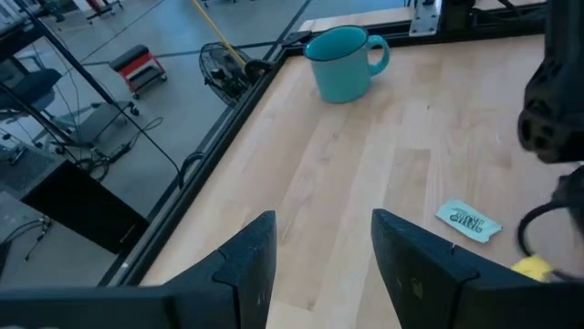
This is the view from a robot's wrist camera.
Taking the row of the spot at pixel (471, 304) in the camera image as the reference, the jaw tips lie above it.
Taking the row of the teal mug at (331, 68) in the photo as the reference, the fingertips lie below it.
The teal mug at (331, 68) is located 42.8 centimetres from the end effector's fingertips.
